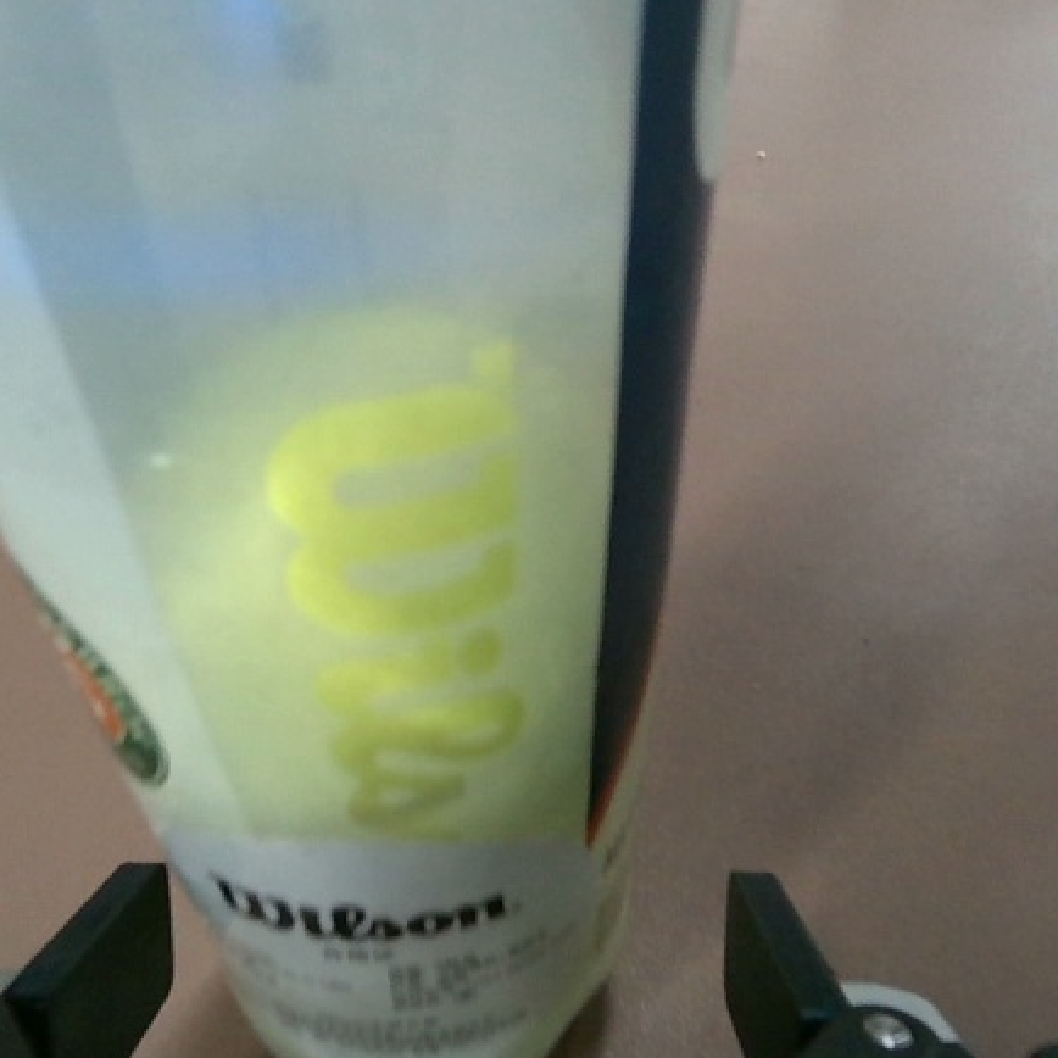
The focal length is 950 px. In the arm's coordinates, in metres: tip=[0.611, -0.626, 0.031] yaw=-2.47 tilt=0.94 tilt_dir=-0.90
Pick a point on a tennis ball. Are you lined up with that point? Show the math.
Tennis ball: pixel (381, 586)
Going straight down, the gripper lands at: (461, 1009)
Gap right in the image ≈ 0.002 m
Gap up in the image ≈ -0.023 m, ignoring height (the point only appears above the landing spot because of the viewpoint)
Image right, in the arm's axes = (cos(yaw), sin(yaw)) = (cos(-2.47), sin(-2.47)) = (-0.783, -0.622)
Image up, in the arm's axes = (-sin(yaw), cos(yaw)) = (0.622, -0.783)
Move = gap right × image right + gap up × image up = 0.002 × (-0.783, -0.622) + (-0.023) × (0.622, -0.783) = (-0.016, 0.017) m
New position = tip + move = (0.611, -0.626) + (-0.016, 0.017) = (0.595, -0.609) m
Distance to move = √((-0.016)² + 0.017²) = 0.023 m
Lined up (within 0.02 m)? 0.023 ≥ 0.02, so no
